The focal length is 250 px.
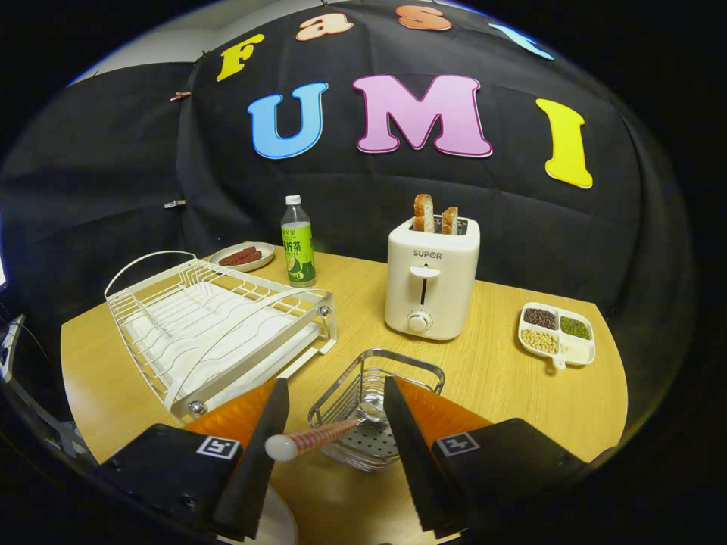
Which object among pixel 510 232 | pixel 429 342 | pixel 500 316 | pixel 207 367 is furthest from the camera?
pixel 510 232

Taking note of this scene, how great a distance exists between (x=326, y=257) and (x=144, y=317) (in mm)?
491

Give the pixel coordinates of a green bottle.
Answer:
(298, 244)

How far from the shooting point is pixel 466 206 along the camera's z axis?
0.561 m

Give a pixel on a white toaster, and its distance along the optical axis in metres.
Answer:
[431, 280], 0.295 metres

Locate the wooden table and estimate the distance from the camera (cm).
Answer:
(514, 393), 22.3 cm

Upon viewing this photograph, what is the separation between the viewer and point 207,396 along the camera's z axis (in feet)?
0.519

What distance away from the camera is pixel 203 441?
0.171ft

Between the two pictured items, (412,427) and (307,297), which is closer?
(412,427)

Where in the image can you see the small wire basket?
[404,365]

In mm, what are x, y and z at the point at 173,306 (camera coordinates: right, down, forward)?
(-381, 75, 390)

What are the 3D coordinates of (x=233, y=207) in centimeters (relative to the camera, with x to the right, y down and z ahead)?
(-51.4, -31.1, 86.9)

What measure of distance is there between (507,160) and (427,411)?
626 millimetres

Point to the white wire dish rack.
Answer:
(211, 322)

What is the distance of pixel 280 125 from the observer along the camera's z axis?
616mm

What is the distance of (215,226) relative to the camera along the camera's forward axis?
0.937m

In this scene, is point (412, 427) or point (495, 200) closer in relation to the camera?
point (412, 427)

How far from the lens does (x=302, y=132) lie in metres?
0.606

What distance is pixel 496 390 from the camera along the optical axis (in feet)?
0.768

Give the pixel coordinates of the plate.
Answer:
[282, 521]

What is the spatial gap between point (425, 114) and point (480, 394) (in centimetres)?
65.1

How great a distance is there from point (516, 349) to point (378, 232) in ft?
1.612

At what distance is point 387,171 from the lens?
0.589 meters
